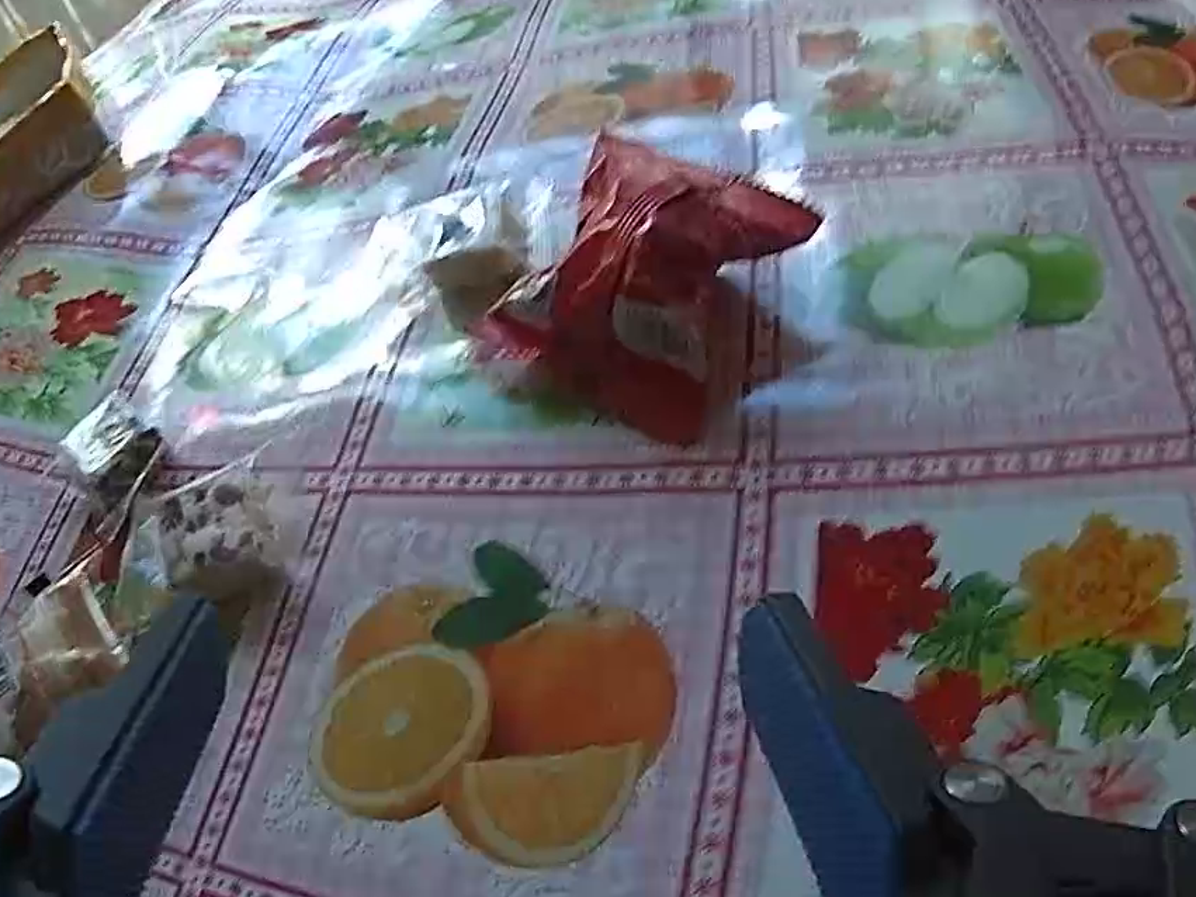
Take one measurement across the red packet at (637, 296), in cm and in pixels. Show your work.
Actual size ≈ 7.3 cm
Endpoints: (581, 397), (708, 169)
Size in the image = √((708 - 581)² + (397 - 169)²) = 261 px
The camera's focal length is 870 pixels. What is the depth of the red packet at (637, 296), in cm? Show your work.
Depth = focal length · actual size / size in the image = 870 · 7.3 / 261 = 24.3 cm
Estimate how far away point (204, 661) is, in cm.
10.7
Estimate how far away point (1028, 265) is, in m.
0.212
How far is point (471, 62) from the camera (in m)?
0.425
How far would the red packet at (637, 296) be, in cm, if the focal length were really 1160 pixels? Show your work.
Depth = focal length · actual size / size in the image = 1160 · 7.3 / 261 = 32.4 cm
